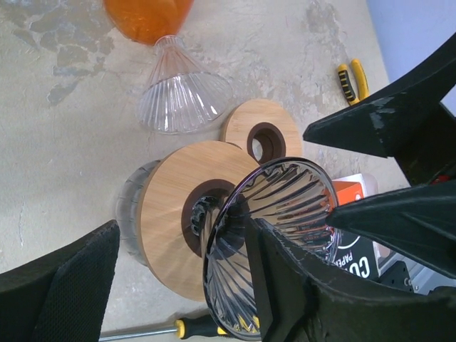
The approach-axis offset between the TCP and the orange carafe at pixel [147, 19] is 22.8 cm.
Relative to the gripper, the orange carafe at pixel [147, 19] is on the left.
